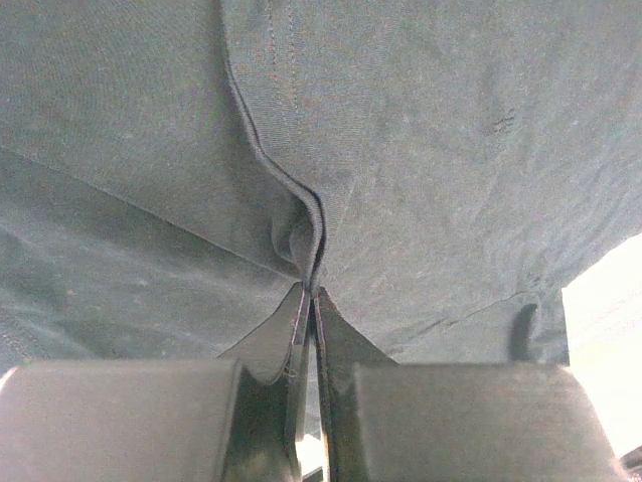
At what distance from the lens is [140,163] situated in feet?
0.486

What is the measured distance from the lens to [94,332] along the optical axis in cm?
18.1

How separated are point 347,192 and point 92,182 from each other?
4.22 inches

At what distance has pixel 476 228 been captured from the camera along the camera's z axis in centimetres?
23.8

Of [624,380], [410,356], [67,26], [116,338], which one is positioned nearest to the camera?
[67,26]

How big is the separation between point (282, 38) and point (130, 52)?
5.2cm

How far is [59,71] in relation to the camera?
125 mm

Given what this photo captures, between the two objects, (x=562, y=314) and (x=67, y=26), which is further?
(x=562, y=314)

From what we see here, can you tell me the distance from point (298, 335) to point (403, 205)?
130mm

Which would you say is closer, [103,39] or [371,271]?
[103,39]

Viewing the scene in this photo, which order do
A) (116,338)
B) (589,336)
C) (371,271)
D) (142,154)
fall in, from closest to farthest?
(142,154) → (116,338) → (371,271) → (589,336)

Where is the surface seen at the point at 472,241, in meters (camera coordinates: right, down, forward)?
(0.092, 0.000, 0.242)

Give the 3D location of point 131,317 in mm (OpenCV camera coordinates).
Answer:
(-90, 36, 184)

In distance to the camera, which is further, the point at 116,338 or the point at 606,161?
the point at 606,161

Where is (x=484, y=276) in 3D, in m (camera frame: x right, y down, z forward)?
(0.110, 0.024, 0.266)

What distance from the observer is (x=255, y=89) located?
144mm

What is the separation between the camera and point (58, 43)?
0.121 meters

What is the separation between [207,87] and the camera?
0.144 meters

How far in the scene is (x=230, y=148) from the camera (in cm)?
15.8

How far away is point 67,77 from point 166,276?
3.39 inches

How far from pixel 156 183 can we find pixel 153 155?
0.038ft

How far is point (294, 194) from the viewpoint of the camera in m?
0.166

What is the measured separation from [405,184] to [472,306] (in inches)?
5.01
